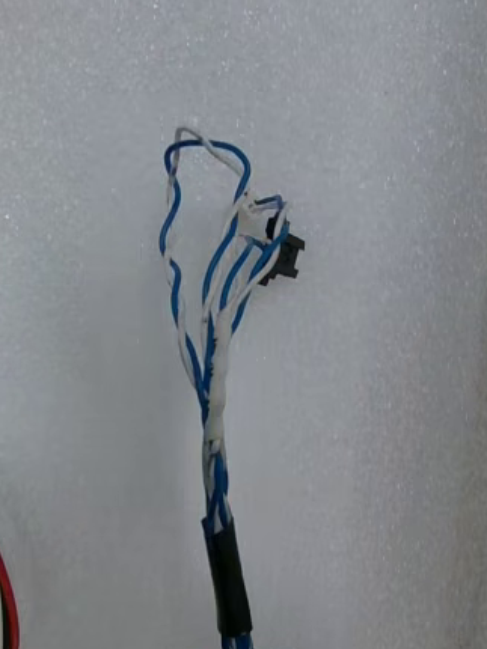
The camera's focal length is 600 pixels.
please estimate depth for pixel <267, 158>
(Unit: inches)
5.3 in
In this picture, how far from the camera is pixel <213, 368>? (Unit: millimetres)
139 mm
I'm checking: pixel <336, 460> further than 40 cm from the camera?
Nope
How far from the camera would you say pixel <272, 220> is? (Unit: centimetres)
13.5 cm
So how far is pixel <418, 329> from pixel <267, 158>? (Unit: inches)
2.1 in
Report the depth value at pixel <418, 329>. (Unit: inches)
5.7 in
